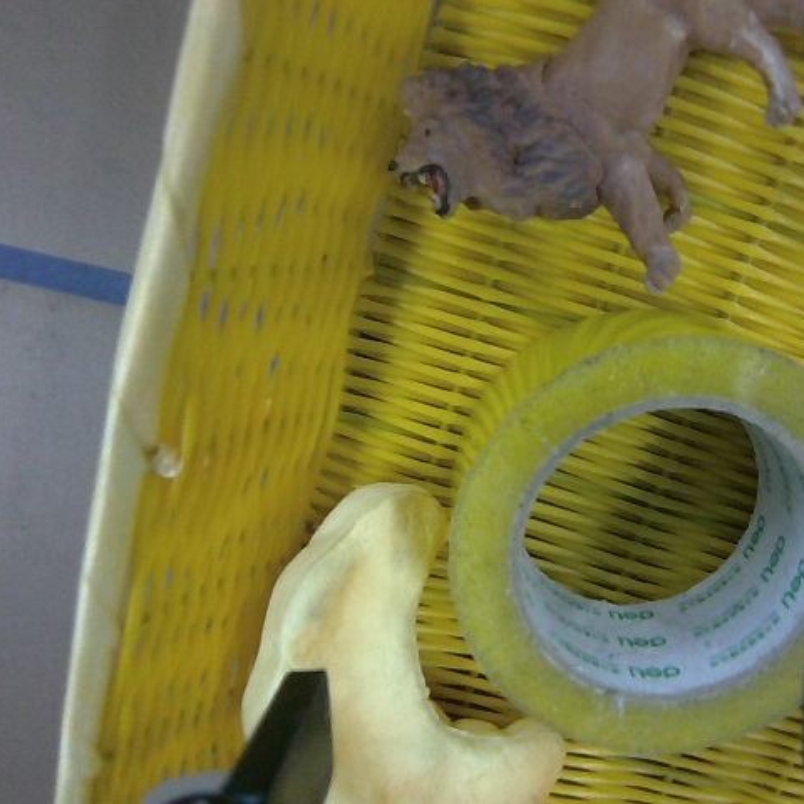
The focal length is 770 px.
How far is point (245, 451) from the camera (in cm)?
19.3
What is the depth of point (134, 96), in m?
0.209
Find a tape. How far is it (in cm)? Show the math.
Position in the image: (695, 669)
Endpoints: (589, 743), (739, 340)
Apparent span = √((739 - 589)² + (743 - 340)²) = 430 px
True span ≈ 11.0 cm
Distance = focal length × true span / apparent span = 770 × 11.0 / 430 = 19.7 cm
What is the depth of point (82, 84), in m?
0.208
